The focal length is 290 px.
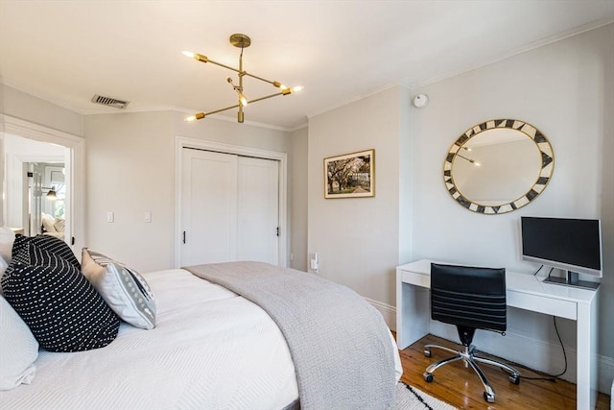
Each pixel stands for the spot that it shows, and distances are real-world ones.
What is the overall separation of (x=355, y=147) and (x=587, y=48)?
190 cm

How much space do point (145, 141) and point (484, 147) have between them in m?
3.53

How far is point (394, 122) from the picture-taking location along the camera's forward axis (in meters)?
2.86

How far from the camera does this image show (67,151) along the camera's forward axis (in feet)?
11.0

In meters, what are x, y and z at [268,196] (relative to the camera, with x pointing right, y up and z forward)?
(-0.57, 0.13, 4.34)

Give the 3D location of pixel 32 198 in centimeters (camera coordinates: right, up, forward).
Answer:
(-417, 10, 445)

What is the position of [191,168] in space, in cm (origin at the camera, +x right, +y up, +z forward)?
(-143, 45, 362)

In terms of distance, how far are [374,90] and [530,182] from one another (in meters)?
1.61

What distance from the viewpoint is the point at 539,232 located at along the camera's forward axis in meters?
2.06

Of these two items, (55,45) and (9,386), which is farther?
(55,45)

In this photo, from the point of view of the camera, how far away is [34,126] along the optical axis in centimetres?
292

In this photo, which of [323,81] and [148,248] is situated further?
[148,248]

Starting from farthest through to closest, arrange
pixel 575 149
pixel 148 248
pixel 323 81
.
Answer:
pixel 148 248 > pixel 323 81 > pixel 575 149

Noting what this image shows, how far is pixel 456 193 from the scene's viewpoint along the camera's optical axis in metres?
2.63

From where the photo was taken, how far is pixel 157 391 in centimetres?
93

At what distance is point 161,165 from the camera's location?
11.2 ft

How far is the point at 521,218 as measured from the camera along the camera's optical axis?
2.17 meters

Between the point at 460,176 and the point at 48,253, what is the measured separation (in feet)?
9.43

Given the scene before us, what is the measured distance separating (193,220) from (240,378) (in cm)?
283

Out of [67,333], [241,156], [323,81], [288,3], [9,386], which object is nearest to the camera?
[9,386]

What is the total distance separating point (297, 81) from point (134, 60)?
54.5 inches

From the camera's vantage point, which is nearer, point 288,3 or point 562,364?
point 288,3

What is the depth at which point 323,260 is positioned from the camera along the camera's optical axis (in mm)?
3611
